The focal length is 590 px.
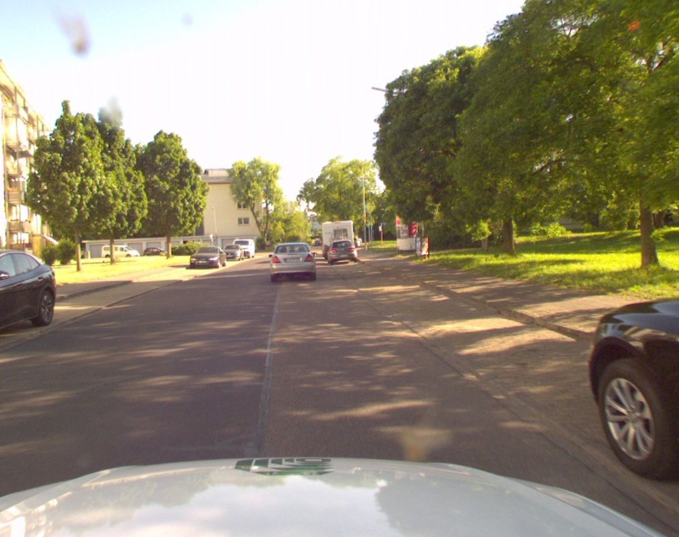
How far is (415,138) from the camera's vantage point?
22.2m

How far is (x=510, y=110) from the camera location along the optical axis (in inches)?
630

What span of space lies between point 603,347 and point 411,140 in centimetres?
1856

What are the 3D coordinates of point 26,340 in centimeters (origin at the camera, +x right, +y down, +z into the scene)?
(-583, 133, 1044)

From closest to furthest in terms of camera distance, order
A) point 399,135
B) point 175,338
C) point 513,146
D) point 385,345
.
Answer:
point 385,345
point 175,338
point 513,146
point 399,135

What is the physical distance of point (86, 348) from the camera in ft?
29.2

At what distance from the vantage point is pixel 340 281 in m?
21.1

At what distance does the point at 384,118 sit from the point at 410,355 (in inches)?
724

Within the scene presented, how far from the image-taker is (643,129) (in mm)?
10302

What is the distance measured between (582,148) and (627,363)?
11147 millimetres

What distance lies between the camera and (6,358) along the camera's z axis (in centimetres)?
853

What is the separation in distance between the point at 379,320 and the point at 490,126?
7215 mm

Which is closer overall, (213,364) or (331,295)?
(213,364)

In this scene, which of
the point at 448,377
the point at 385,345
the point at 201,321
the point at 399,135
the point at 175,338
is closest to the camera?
the point at 448,377

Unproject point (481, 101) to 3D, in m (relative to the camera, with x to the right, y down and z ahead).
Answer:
(4.10, -4.88, 17.65)

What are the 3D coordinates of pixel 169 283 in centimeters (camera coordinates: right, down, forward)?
(-737, 61, 2464)

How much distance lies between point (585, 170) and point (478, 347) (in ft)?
27.5

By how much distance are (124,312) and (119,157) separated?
31701 mm

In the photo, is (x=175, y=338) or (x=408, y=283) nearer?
(x=175, y=338)

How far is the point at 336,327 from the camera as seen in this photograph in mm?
10683

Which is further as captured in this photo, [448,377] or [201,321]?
[201,321]

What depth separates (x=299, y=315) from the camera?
39.6 feet

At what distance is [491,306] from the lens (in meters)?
12.4
